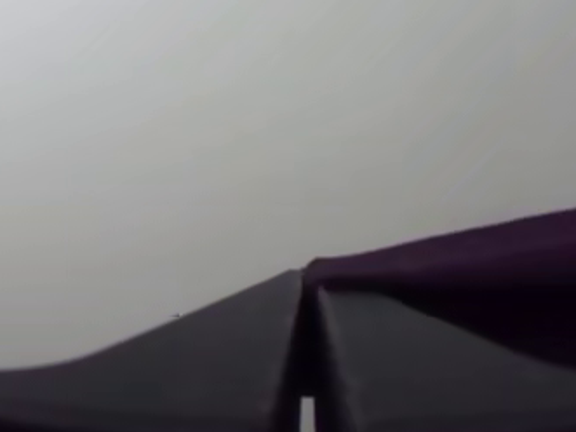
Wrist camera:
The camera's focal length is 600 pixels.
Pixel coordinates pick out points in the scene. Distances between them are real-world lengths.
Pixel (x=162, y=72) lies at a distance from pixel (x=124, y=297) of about 20.5 cm.
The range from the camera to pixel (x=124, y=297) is 53.2 cm.
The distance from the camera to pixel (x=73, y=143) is 51.2 cm.
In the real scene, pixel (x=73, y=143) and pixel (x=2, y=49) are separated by 11.7 cm, point to point.
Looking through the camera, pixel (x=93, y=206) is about 52.1 cm away.
